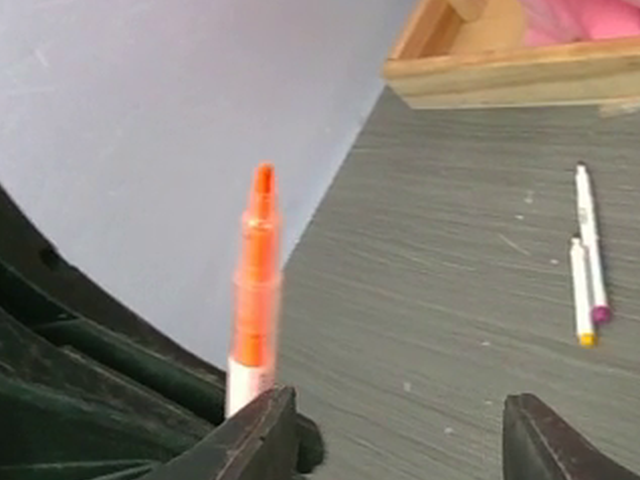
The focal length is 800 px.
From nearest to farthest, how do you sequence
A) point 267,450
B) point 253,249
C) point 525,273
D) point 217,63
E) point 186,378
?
1. point 267,450
2. point 253,249
3. point 186,378
4. point 525,273
5. point 217,63

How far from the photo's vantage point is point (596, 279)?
1.602 feet

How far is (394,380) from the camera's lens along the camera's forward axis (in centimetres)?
58.0

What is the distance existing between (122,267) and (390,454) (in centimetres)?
32.0

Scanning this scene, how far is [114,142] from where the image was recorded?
715 millimetres

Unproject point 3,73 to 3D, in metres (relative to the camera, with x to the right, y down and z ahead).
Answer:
(-0.246, -0.128, 0.664)

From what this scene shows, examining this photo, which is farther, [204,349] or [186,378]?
[204,349]

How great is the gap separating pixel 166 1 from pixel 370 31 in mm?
216

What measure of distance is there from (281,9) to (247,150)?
0.14 metres

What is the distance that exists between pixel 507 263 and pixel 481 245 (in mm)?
34

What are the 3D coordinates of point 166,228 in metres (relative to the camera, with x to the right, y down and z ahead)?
(-0.138, -0.008, 0.750)

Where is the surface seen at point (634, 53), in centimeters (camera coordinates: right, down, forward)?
(20.5, -12.2, 50.8)

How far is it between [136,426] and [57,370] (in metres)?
0.02

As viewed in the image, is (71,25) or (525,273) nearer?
(525,273)

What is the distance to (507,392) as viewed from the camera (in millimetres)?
501

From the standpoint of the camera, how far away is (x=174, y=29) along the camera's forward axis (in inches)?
28.77

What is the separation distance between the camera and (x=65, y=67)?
0.69 metres

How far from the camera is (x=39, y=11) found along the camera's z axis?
0.67 meters

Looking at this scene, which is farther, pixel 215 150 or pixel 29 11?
pixel 215 150

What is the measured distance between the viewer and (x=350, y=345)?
2.075 feet

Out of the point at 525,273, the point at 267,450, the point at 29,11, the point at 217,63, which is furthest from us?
the point at 217,63

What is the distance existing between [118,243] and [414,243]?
268 mm

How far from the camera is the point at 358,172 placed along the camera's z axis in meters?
0.75
